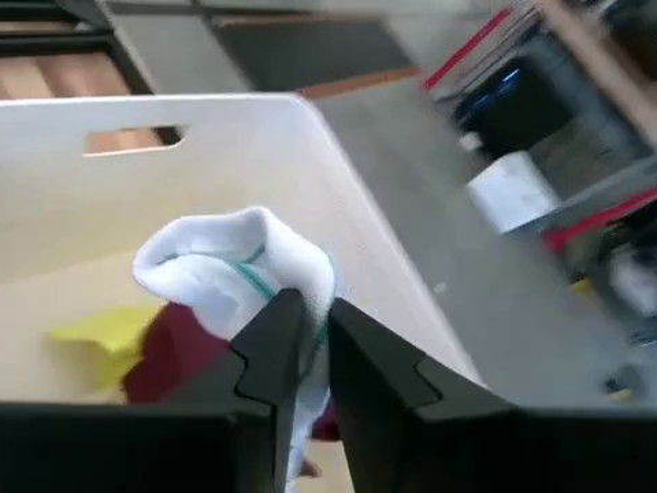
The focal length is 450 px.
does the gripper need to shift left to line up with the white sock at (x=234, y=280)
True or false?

true

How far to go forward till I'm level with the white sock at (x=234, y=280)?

0.013 metres

